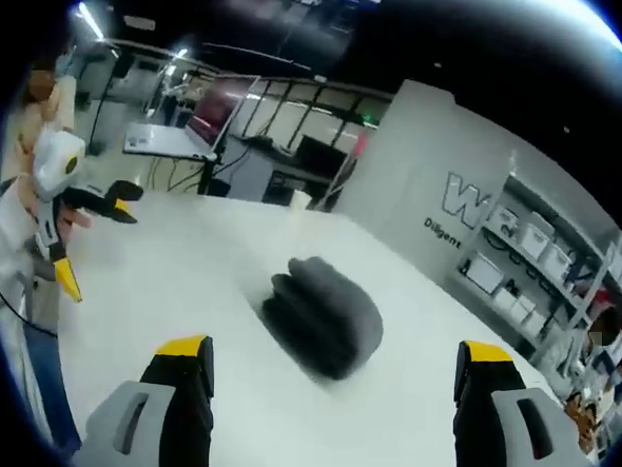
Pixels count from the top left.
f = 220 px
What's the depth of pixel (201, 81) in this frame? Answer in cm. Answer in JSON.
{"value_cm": 368.8}
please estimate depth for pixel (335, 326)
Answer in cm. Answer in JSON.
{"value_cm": 25.4}
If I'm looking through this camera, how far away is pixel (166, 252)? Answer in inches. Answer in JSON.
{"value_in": 13.2}
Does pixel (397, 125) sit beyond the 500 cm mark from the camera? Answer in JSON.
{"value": false}
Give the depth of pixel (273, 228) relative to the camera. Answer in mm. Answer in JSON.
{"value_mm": 649}
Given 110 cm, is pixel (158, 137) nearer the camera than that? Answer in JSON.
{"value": true}
